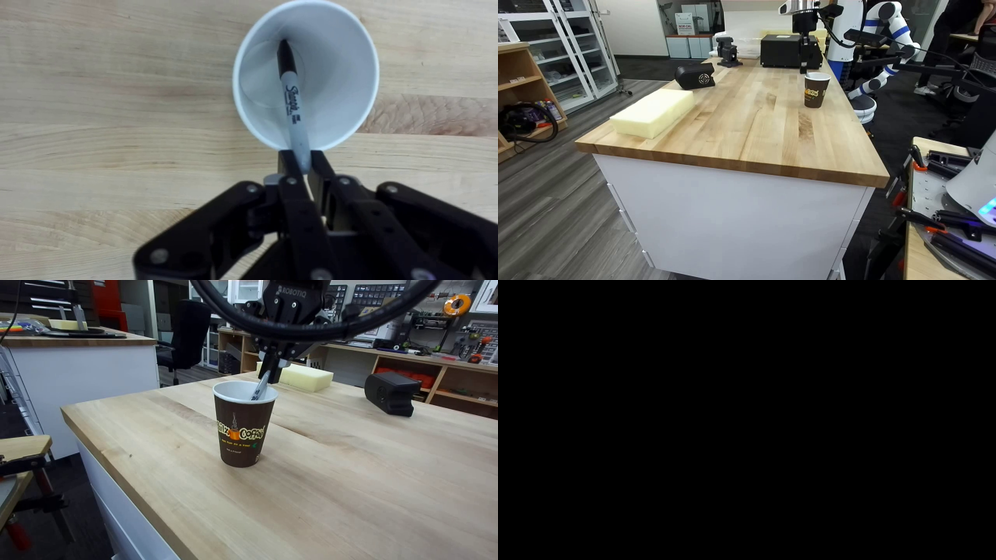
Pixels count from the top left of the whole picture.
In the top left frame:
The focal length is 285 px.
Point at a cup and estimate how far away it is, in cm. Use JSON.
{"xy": [342, 62], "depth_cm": 19.4}
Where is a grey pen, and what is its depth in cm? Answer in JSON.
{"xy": [293, 97], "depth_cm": 18.5}
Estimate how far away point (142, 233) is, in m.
0.295
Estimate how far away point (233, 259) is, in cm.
11.2
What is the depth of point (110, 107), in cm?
25.5
